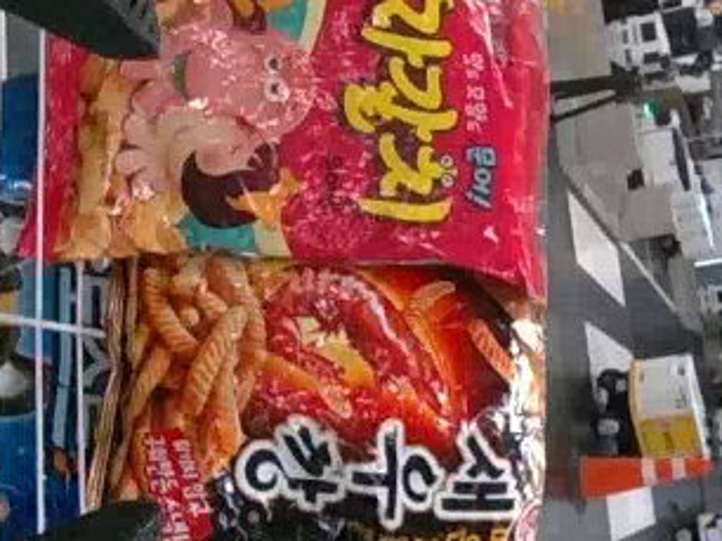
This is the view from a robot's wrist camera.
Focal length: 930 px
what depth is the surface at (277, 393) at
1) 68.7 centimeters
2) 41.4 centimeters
2) 41.4 centimeters
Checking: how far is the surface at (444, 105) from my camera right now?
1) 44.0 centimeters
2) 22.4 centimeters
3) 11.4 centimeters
1) 44.0 centimeters
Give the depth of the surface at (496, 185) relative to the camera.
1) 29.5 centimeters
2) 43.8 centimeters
2) 43.8 centimeters
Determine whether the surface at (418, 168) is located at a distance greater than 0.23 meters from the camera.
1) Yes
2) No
1) Yes
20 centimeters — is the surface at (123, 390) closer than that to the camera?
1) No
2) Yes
1) No
